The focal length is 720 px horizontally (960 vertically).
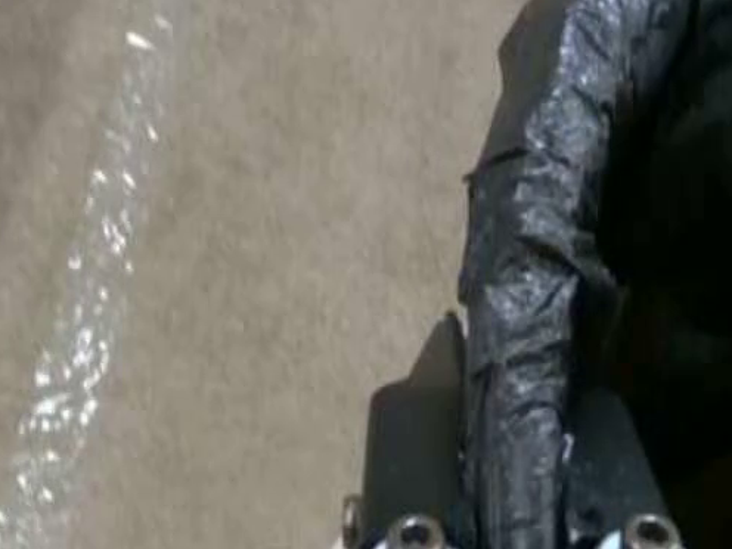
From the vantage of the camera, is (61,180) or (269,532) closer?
(269,532)

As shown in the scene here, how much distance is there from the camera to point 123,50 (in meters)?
0.659

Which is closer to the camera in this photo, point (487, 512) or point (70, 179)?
point (487, 512)

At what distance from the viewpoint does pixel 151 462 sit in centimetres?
49.2

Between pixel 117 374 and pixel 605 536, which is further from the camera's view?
pixel 117 374

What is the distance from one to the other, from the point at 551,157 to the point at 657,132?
0.048 meters

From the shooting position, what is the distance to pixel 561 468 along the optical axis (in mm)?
93

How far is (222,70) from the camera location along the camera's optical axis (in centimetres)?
67.6

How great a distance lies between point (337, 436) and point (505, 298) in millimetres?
444

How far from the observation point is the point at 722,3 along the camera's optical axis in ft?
0.431

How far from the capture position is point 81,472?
47.8 cm

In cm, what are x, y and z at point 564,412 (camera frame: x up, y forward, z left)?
(-1.4, 9.6, -2.7)

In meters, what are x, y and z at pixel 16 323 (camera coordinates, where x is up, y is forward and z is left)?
(-0.027, 0.517, 0.240)

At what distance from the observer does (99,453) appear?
48.6 cm

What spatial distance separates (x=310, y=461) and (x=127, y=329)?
150 millimetres

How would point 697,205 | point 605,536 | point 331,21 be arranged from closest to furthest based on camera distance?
point 605,536 < point 697,205 < point 331,21

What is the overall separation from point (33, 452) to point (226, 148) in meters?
0.250

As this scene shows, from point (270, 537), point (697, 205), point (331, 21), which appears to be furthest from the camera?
point (331, 21)

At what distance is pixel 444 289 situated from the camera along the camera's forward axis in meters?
0.621

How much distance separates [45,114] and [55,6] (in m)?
0.096

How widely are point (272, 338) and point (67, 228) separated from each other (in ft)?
0.539

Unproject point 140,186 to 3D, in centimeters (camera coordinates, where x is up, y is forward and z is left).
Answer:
(5.1, 59.6, 17.6)

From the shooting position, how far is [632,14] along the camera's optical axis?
0.120 m
